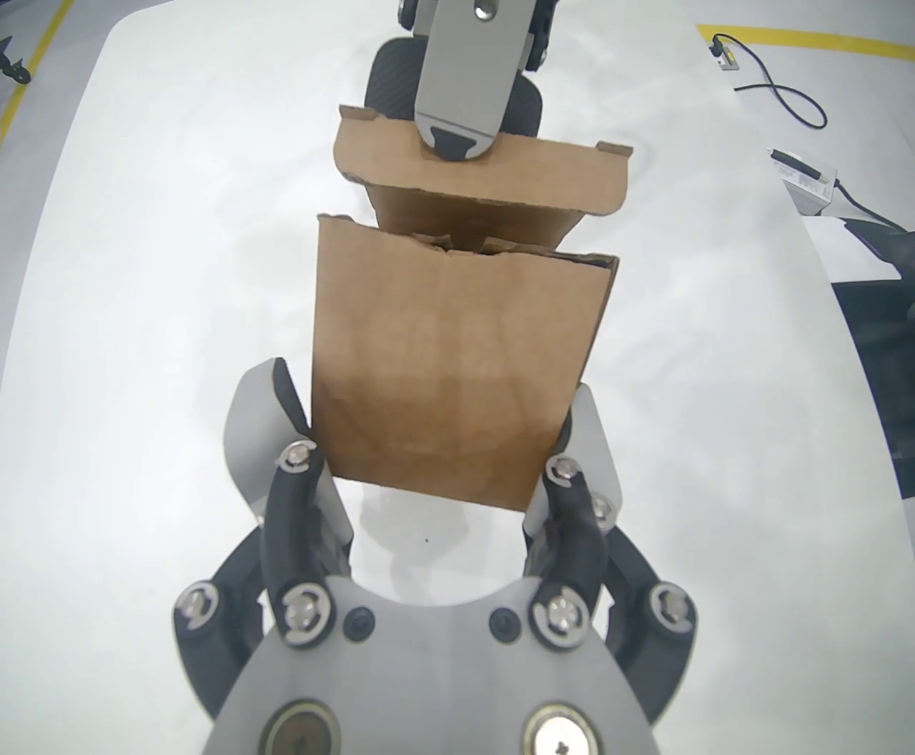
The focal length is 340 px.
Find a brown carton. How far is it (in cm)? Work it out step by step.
Position in the image: (452, 339)
Edges: (432, 493), (480, 158)
Span in the image = √((480 - 432)² + (493 - 158)²) = 338 px
Real span ≈ 9.6 cm
Depth = focal length × real span / span in the image = 340 × 9.6 / 338 = 9.7 cm
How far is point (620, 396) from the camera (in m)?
0.198
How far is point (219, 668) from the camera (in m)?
0.061
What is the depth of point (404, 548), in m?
0.179
